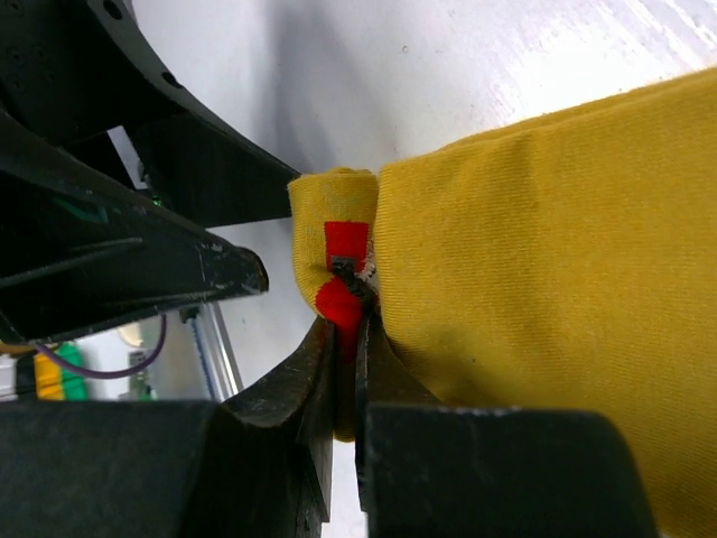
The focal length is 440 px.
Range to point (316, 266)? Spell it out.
Thirteen centimetres.

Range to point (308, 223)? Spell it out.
Thirteen centimetres.

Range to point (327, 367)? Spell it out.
Ten centimetres.

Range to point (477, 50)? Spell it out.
Eleven centimetres.

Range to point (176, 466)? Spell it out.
Three centimetres.

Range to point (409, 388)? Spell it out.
Eight centimetres.

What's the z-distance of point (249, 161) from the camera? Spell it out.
Eighteen centimetres.

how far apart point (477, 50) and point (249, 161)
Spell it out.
Ten centimetres.

